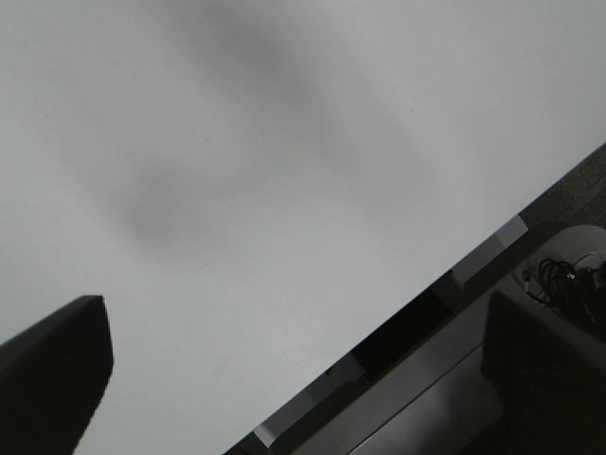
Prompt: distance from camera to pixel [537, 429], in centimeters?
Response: 10.0 cm

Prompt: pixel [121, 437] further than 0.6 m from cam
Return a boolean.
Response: False

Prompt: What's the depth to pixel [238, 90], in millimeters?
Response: 238 mm

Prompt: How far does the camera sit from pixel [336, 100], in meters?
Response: 0.246 m

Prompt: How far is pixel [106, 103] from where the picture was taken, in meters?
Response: 0.229 m

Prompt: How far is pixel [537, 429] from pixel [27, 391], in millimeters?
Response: 102 mm

